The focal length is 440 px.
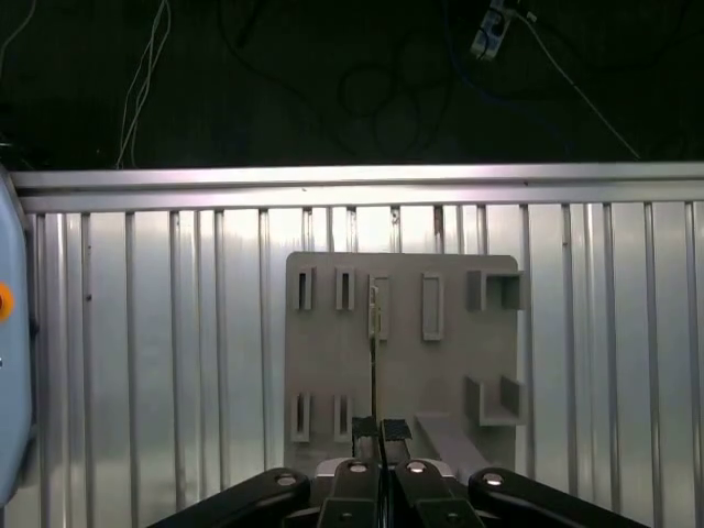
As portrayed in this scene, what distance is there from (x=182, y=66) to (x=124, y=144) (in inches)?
10.73

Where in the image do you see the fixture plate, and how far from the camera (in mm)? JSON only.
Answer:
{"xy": [403, 373], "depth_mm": 386}

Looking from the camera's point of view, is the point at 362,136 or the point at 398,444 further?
the point at 362,136

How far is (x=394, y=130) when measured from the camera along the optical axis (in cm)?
122.7

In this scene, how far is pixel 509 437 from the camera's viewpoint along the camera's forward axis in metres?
0.39

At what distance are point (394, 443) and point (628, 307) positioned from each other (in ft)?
1.18

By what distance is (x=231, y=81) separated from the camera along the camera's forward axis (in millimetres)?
1219

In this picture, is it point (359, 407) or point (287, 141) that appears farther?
point (287, 141)

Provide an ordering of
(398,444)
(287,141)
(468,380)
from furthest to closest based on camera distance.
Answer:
(287,141) > (468,380) > (398,444)

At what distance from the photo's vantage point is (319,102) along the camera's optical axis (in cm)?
122.3

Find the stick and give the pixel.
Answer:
[374,351]

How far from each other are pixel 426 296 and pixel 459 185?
0.354ft

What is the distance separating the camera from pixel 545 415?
0.40m

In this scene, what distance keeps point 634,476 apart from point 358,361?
0.915ft

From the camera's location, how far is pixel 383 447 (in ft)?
0.46

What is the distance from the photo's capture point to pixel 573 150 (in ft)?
4.09

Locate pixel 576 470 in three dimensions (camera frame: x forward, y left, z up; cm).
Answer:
(39.7, -20.9, -18.4)

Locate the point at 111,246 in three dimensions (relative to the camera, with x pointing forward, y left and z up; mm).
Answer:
(388, 214, 21)

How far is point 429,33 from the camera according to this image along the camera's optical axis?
123.8 cm
